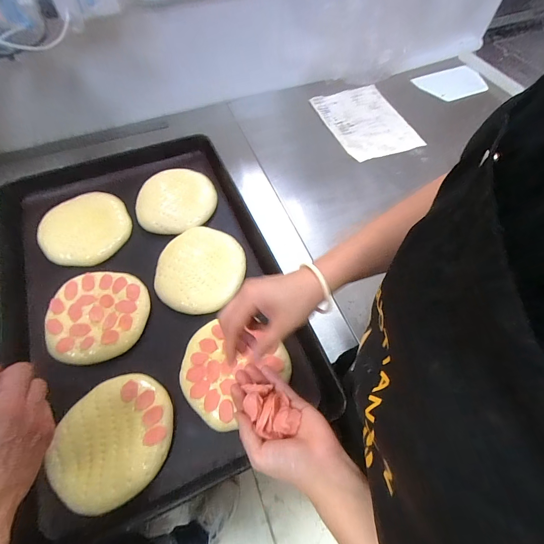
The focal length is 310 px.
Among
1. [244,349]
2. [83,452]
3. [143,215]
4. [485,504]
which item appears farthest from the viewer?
[143,215]

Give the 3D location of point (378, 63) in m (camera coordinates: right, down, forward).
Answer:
(0.281, -0.547, 0.820)

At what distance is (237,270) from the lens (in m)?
0.52

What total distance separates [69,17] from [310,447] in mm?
705

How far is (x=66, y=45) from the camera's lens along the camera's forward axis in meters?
0.55

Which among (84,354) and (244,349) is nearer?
(244,349)

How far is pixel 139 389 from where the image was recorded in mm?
425

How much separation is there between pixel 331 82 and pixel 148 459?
34.49 inches

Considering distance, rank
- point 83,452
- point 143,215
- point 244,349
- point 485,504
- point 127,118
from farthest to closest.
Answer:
point 127,118 → point 143,215 → point 83,452 → point 244,349 → point 485,504

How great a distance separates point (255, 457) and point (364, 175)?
574 millimetres

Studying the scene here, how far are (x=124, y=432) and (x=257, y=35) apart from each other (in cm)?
86.9

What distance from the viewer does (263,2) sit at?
0.68m

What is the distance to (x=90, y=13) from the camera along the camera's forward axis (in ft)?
1.76

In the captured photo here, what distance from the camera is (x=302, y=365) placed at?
44.9cm

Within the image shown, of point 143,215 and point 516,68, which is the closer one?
point 143,215

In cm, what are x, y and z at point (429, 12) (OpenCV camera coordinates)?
(40.4, -66.6, 80.2)

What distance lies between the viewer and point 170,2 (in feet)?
1.93

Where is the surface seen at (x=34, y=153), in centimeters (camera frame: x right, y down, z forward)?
(-52.7, -26.4, 69.3)

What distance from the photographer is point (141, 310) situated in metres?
0.49

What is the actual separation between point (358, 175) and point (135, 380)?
1.869 feet

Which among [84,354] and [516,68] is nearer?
[84,354]

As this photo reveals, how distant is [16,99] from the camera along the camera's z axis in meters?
0.62

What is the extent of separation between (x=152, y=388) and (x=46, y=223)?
35.6cm
